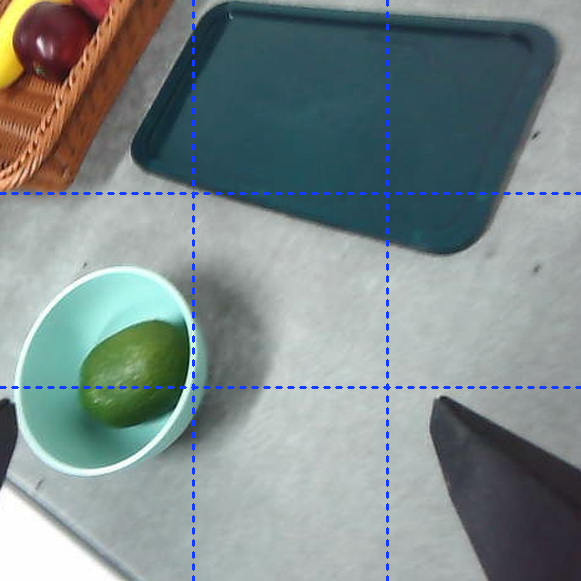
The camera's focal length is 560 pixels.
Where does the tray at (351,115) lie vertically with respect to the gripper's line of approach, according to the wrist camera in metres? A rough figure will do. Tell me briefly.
Just 0.04 metres up.
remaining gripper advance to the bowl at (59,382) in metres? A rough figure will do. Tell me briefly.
Around 0.20 metres forward.
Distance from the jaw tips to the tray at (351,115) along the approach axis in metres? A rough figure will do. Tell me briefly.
Roughly 0.29 metres ahead of the tips.
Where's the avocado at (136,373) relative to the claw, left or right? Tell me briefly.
The avocado at (136,373)? left.
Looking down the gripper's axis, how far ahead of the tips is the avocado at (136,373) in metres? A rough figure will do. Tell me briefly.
Still 0.18 metres.
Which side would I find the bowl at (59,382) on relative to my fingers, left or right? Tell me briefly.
I'm going with left.
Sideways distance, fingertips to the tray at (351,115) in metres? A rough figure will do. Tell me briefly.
Best guess: 0.09 metres right.
